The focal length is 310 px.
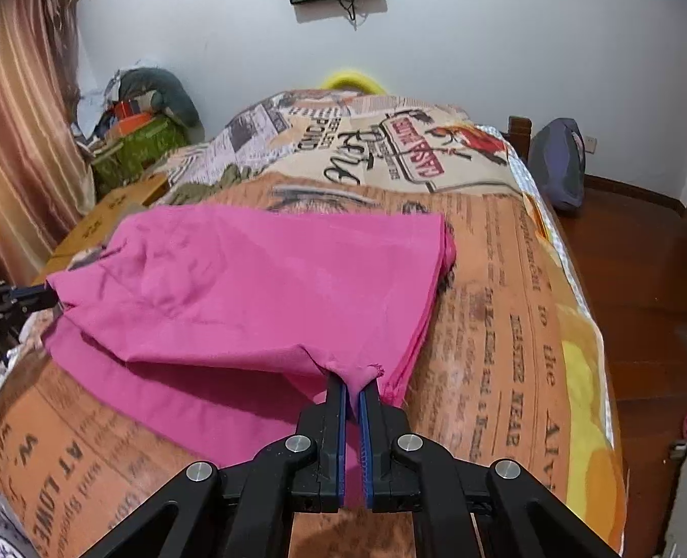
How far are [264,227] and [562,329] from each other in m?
0.279

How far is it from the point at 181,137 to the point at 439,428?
1.991 meters

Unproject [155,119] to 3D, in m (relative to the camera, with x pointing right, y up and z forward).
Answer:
(-1.049, 0.922, 1.366)

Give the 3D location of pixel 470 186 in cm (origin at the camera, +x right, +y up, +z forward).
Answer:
(16.2, 12.3, 37.1)

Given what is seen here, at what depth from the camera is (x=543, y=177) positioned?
3.714 feet

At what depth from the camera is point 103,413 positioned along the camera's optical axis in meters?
0.133

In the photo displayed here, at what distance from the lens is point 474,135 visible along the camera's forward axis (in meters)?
0.509

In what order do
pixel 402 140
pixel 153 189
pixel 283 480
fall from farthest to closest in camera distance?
1. pixel 153 189
2. pixel 402 140
3. pixel 283 480

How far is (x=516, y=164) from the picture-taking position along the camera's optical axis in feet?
1.922

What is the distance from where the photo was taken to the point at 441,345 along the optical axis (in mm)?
209

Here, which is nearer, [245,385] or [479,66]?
[245,385]

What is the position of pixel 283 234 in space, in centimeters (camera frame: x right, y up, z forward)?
(-5.2, 3.9, 27.0)

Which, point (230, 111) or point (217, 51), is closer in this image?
point (217, 51)

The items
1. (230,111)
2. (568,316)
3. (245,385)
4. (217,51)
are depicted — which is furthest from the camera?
(230,111)

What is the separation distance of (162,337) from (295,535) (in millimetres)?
136

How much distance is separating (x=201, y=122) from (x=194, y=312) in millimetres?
1835

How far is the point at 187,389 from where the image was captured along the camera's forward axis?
15.3cm

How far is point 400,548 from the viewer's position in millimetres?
107

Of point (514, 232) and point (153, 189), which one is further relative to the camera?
point (153, 189)

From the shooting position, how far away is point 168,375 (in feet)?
0.516

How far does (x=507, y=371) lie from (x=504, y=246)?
147mm

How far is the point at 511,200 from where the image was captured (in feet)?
1.130

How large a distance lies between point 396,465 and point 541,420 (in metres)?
0.153
